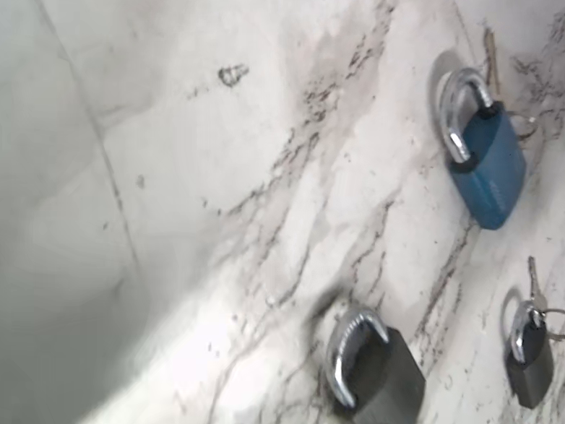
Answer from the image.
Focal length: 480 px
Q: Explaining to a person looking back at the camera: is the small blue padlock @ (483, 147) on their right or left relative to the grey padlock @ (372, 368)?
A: left
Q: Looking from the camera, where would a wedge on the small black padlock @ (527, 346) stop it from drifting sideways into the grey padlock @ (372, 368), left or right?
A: left
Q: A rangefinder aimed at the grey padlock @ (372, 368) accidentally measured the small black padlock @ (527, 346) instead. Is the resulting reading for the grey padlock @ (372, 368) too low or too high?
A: too high
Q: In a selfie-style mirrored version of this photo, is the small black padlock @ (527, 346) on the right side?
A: no
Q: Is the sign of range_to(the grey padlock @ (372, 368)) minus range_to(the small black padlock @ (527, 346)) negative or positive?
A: negative
